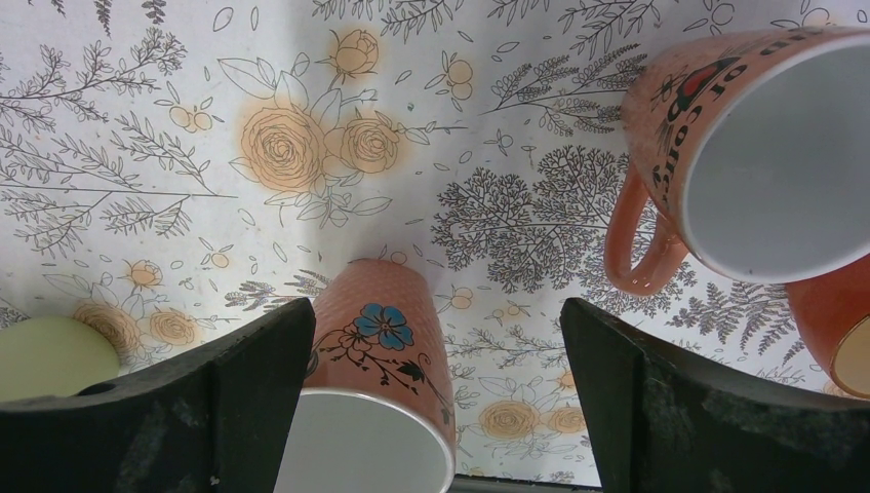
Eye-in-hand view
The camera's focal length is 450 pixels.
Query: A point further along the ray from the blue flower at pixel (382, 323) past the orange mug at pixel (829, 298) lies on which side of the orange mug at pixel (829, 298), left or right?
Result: right
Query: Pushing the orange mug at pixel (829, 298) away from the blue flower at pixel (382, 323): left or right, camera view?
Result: right
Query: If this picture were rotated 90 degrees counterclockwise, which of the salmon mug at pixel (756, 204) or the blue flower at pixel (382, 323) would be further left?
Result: the salmon mug
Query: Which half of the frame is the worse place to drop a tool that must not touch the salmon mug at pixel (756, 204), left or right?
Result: right
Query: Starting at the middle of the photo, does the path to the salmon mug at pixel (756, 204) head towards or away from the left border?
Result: away from
